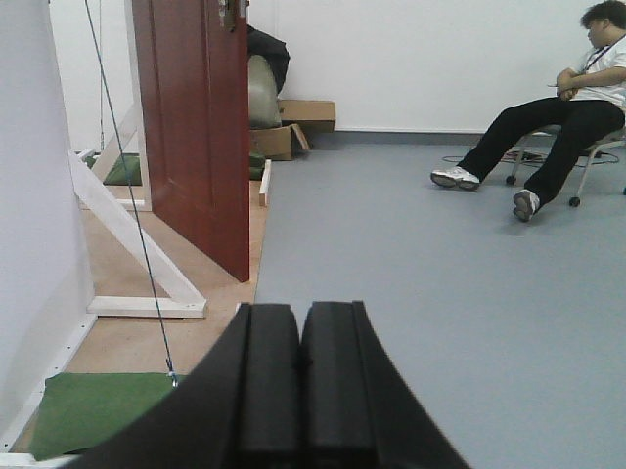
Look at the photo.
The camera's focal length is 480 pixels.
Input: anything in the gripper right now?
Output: No, the gripper isn't holding anything.
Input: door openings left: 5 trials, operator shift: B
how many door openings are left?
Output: 5 trials
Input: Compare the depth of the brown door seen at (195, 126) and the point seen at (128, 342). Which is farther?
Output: From the camera's viewpoint, the farther of the brown door seen at (195, 126) and the point seen at (128, 342) is the brown door.
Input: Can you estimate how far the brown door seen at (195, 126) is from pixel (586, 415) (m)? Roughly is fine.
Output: The distance of pixel (586, 415) from the brown door seen at (195, 126) is about 1.6 m.
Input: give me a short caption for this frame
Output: Open door in a room, person seated
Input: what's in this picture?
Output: A reddish-brown door stands open on a white frame with cardboard boxes behind it, and a person in a white top and black pants sits on a wheeled chair to the right on a grey floor.
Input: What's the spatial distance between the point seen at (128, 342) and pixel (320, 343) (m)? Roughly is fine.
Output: As the crow flies, the point seen at (128, 342) to pixel (320, 343) is 1.6 m.
